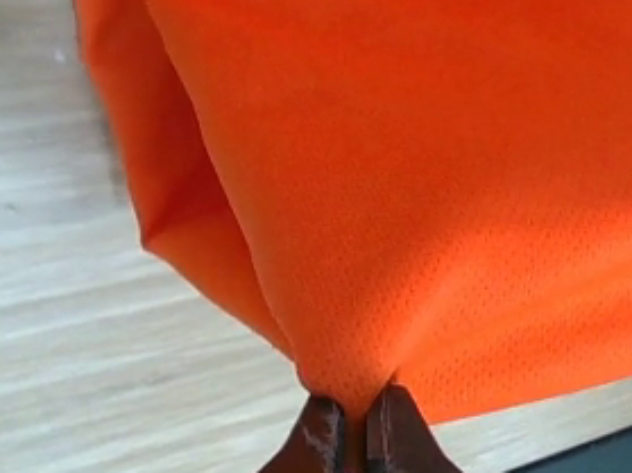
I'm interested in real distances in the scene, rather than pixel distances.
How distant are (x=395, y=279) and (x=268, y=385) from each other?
0.169 metres

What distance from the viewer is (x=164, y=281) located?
0.275 meters

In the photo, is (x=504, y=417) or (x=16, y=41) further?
(x=504, y=417)

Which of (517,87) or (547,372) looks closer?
(547,372)

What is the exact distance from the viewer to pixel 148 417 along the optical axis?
29.0 cm

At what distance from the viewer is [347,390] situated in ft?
0.440

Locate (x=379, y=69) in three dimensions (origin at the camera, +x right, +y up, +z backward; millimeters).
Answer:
(14, 36, -196)

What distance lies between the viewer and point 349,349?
0.138m

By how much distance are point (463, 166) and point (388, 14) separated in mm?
63

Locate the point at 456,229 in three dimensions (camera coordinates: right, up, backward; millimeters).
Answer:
(25, 1, -155)

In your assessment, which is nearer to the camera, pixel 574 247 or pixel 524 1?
pixel 574 247

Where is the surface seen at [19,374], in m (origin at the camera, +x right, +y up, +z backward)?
(-0.087, -0.041, -0.266)

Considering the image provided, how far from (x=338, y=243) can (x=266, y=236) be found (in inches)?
0.52

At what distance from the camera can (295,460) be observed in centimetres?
10.4

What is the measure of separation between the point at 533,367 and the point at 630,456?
28.0 centimetres

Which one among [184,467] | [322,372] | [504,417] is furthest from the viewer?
[504,417]

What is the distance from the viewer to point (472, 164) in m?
0.170

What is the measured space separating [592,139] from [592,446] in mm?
258

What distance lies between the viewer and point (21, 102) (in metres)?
0.238

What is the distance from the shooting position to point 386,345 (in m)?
0.140

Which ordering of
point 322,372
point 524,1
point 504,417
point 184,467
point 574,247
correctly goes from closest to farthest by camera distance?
point 322,372, point 574,247, point 524,1, point 184,467, point 504,417

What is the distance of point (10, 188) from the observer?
9.65 inches

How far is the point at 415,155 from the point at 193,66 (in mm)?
56
